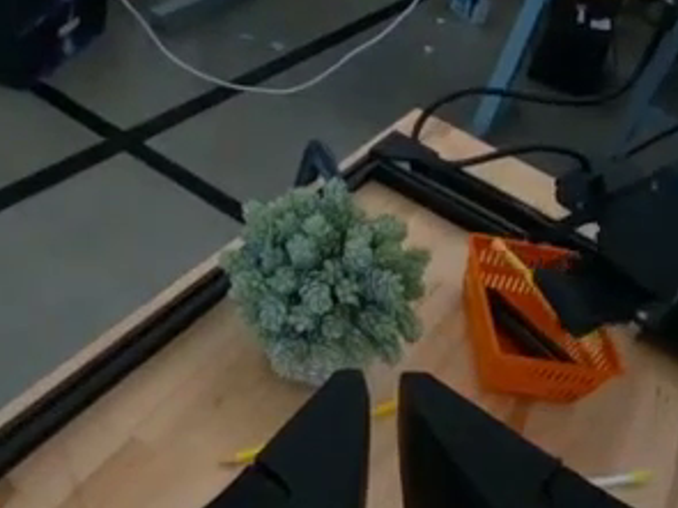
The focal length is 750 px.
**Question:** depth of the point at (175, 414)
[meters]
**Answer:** 0.5

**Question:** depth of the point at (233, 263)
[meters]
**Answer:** 0.5

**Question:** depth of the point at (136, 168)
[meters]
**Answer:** 2.1

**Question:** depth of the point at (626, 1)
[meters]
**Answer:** 3.6

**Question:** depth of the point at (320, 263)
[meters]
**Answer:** 0.5

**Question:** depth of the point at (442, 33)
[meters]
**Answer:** 3.4

